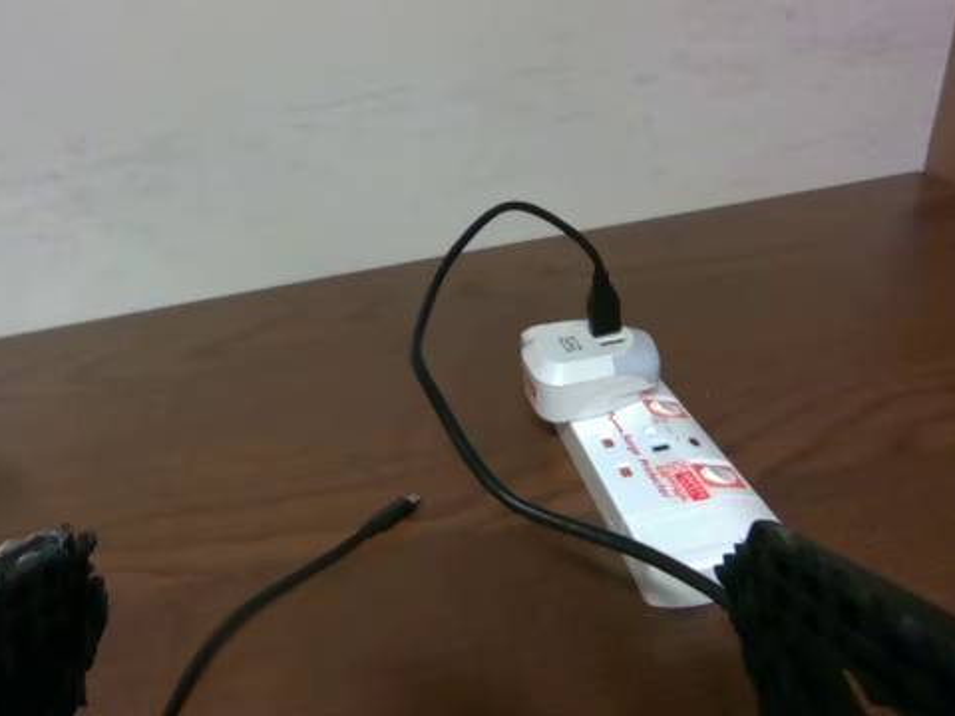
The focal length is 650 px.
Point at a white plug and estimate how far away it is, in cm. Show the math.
Pixel: (587, 374)
Edge pixels: (526, 378), (658, 357)
Size in the image = √((658 - 526)² + (378 - 357)²) = 134 px
True size ≈ 6.9 cm
Distance = focal length × true size / size in the image = 650 × 6.9 / 134 = 33.5 cm
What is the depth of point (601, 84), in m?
0.553
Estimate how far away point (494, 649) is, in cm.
26.5
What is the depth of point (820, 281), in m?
0.472
